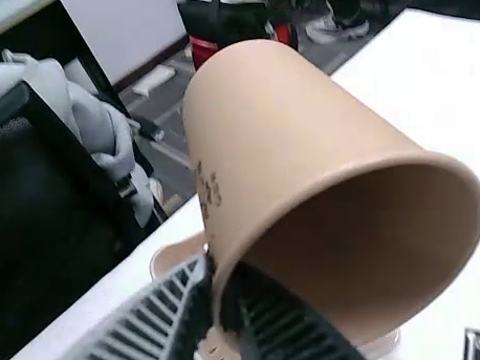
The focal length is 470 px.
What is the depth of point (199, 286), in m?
0.110
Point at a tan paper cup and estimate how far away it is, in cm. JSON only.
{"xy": [364, 219], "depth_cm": 16.5}
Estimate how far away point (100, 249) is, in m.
0.807
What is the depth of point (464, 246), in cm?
13.2
